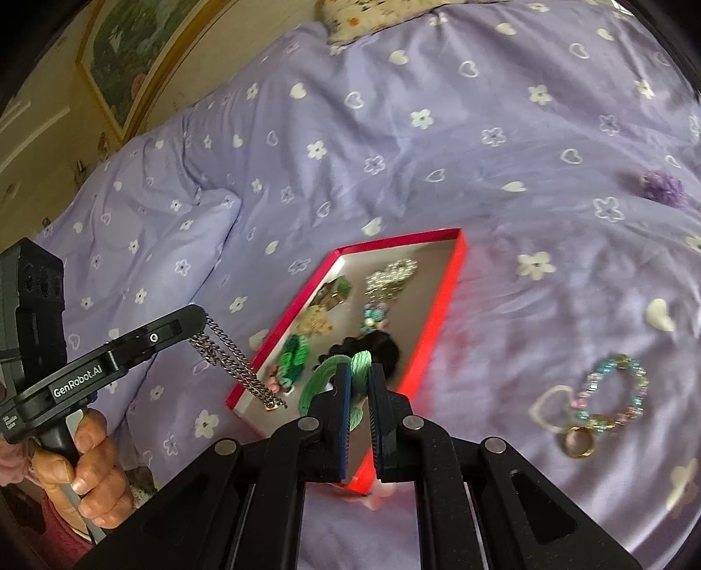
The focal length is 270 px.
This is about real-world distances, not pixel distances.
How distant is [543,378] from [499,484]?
154 mm

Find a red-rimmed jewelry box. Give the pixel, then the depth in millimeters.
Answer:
(443, 293), 242 millimeters

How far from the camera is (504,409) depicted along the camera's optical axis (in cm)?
16.3

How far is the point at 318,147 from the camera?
0.525m

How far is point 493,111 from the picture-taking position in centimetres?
35.7

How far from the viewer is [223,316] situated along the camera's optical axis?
1.584 ft

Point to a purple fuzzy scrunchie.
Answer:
[663, 188]

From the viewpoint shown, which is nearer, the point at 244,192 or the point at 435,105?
the point at 435,105

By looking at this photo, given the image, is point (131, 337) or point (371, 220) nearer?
point (131, 337)

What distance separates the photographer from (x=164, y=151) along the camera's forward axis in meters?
0.668

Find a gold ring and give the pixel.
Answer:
[578,443]

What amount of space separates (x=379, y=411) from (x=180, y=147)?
40.92 inches

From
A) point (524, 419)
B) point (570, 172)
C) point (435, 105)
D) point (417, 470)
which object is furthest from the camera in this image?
point (435, 105)

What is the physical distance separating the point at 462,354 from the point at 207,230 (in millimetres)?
719

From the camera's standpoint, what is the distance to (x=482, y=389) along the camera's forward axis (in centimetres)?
18.4

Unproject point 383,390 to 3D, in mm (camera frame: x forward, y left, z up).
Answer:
(97, -10, -34)

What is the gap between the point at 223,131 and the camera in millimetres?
582

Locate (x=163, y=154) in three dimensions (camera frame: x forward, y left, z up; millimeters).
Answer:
(671, 684, 520)

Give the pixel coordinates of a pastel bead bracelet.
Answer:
(614, 394)

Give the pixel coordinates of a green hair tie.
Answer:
(326, 373)

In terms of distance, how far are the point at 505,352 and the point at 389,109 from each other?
0.481 m

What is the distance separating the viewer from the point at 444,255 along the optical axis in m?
0.306
